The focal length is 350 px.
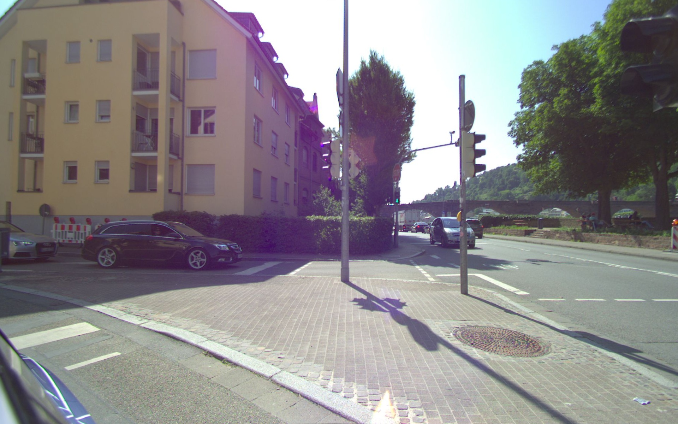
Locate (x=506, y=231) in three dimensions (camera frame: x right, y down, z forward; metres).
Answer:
(17.17, 1.99, 35.04)

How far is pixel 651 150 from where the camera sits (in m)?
23.9

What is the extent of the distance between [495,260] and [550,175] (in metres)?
23.0

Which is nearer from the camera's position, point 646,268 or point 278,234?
point 646,268

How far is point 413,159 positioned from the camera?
80.6ft

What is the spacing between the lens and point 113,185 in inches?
640

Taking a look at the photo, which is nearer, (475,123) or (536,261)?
(475,123)

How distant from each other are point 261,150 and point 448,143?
9.92m

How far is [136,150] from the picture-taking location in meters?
16.7

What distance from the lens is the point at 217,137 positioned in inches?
675

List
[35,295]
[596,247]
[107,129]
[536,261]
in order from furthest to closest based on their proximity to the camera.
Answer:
[596,247] → [107,129] → [536,261] → [35,295]

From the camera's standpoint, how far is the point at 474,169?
21.4ft

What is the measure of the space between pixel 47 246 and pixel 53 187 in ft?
21.7

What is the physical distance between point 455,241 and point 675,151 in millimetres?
16934

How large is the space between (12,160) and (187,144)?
9667 millimetres

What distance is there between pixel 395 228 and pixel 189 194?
1018 centimetres

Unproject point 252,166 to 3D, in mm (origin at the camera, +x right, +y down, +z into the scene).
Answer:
(-4173, -2229, 18119)

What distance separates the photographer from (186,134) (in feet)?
57.2

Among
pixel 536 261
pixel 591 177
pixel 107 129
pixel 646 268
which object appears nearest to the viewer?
pixel 646 268

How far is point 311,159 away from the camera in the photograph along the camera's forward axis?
106 feet

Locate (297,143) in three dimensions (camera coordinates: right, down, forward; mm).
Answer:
(-2948, -5371, 28897)

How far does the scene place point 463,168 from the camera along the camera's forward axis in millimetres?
6694

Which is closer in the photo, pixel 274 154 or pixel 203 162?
pixel 203 162
